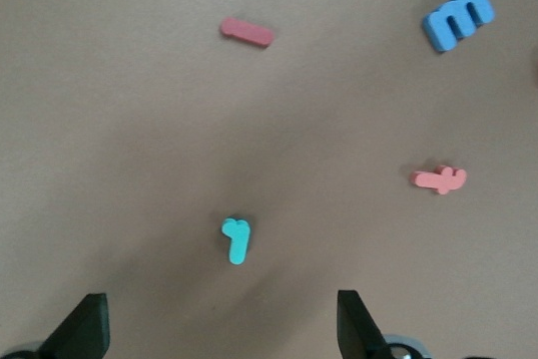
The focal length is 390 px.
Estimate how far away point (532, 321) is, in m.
0.280
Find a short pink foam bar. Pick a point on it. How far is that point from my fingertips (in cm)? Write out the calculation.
Where the fingertips would meet: at (225, 300), depth ≈ 16.4 cm
Short pink foam bar: at (233, 28), depth ≈ 20.7 cm
Ahead = object depth − fingertip depth = 20.7 − 16.4 = 4.3 cm
Right of the fingertips ≈ 0.2 cm
Down from the fingertips ≈ -12.9 cm
Total distance = √(ahead² + right² + down²) = √(4.3² + 0.2² + (-12.9)²) = 13.6 cm
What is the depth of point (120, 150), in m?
0.216
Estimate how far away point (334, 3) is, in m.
0.217
